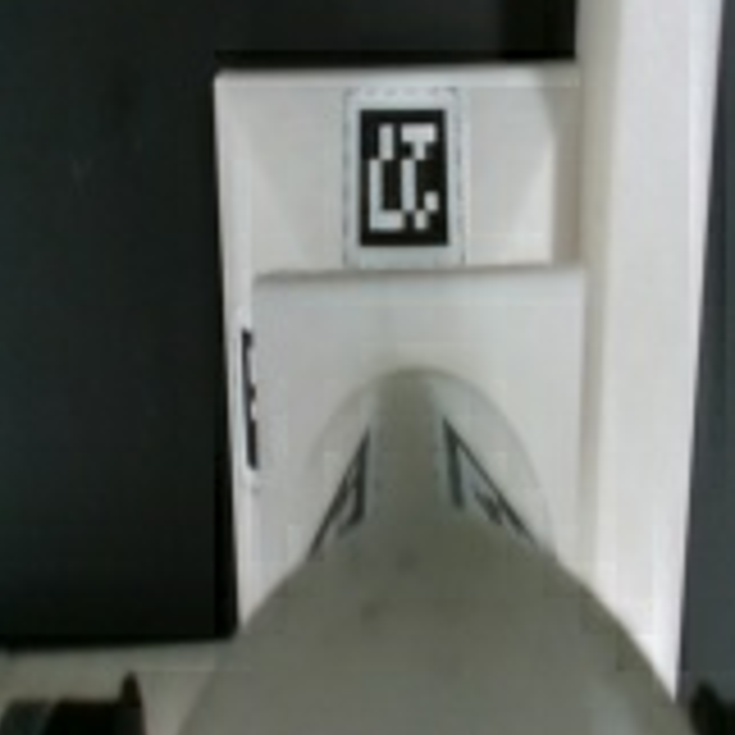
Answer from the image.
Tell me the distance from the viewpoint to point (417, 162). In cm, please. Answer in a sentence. It's roughly 16.2 cm from the lens.
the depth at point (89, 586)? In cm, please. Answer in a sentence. Point (89, 586) sits about 19.6 cm away.
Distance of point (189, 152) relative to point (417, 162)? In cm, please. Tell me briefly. Straight line: 5.7 cm.
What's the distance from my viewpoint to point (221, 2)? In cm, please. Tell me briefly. Estimated at 17.1 cm.
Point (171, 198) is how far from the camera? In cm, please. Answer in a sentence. It's roughly 17.9 cm from the lens.
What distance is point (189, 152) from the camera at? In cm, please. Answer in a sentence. The camera is 17.7 cm from point (189, 152).
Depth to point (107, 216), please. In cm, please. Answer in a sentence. It's 17.9 cm away.
